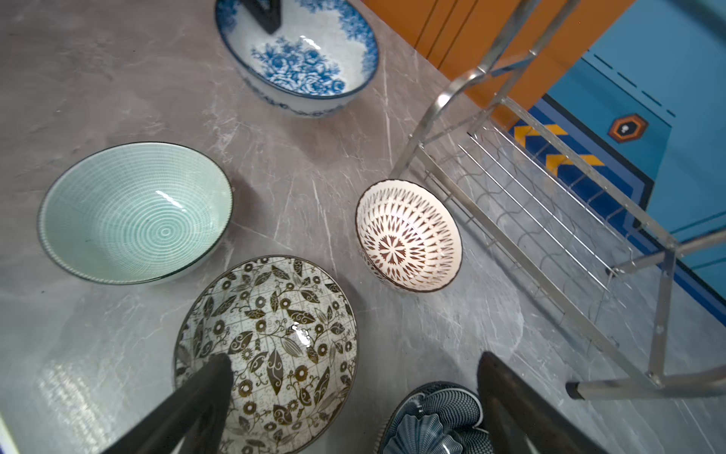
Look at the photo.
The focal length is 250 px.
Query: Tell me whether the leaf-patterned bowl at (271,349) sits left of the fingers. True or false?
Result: true
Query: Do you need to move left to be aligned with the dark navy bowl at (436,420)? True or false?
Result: false
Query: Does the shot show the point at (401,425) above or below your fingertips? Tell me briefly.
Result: The point at (401,425) appears below the fingertips in the shot.
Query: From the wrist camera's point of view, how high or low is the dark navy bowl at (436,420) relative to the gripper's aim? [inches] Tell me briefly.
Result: Nudge it 6in down.
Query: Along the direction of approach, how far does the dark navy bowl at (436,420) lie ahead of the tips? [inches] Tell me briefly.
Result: Approx. 2in.
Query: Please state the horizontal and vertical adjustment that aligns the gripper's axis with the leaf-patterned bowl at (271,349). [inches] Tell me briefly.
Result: You'd move 3in left and 4in down.
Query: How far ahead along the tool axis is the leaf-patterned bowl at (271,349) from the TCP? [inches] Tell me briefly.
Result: Roughly 3in.
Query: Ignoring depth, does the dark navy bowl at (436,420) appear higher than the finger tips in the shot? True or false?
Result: False.
